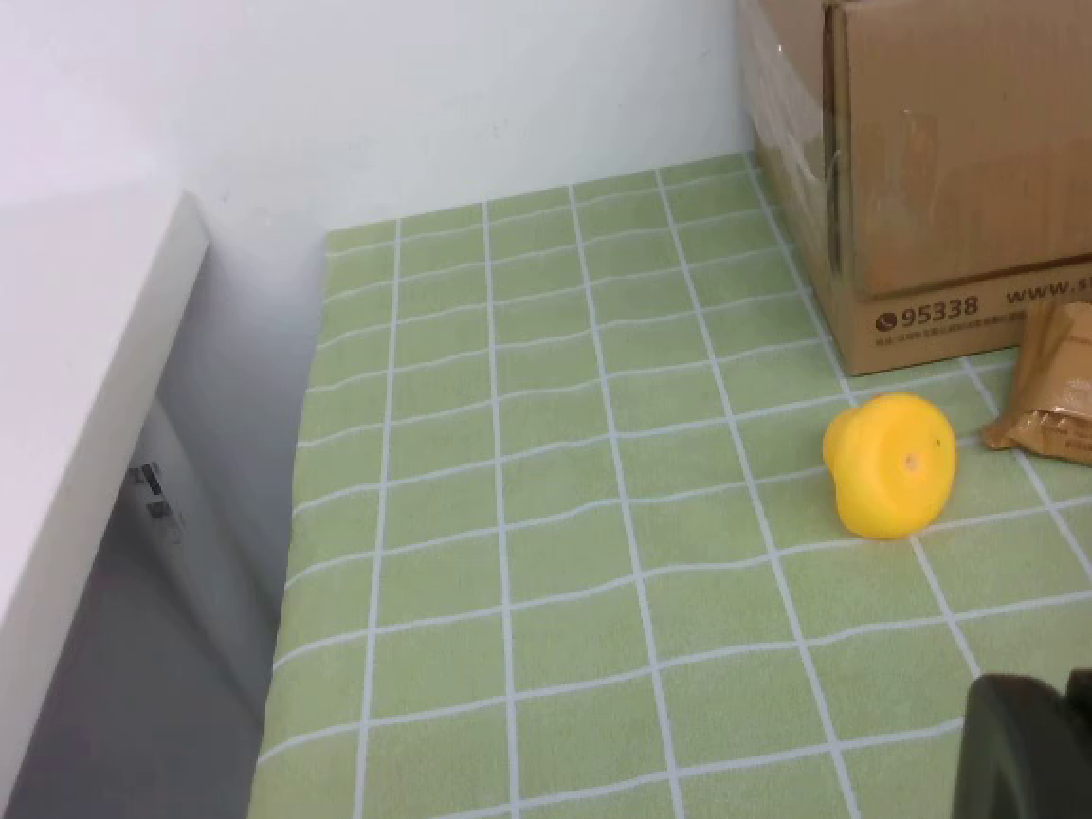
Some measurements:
Q1. Depth of the yellow toy from the viewer? Give it in centimetres. Just the number.
A1. 38.2

Q2. Quick check: width of the yellow toy? Give it in centimetres. Just the number.
A2. 4.4

